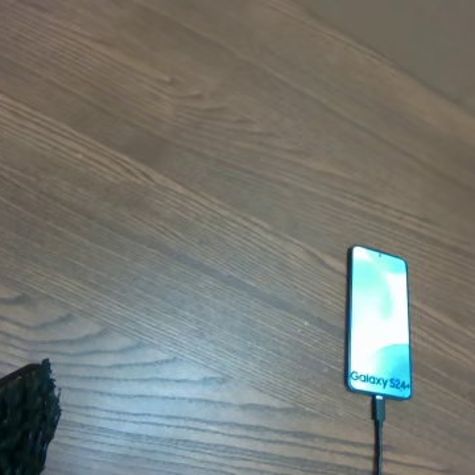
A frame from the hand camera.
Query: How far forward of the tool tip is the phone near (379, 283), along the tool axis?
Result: 33.2 cm in the pointing direction.
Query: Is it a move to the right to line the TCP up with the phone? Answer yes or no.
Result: yes
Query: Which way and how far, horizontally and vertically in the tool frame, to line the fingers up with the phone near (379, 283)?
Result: The gripper should go 13.0 cm right and 18.1 cm down.
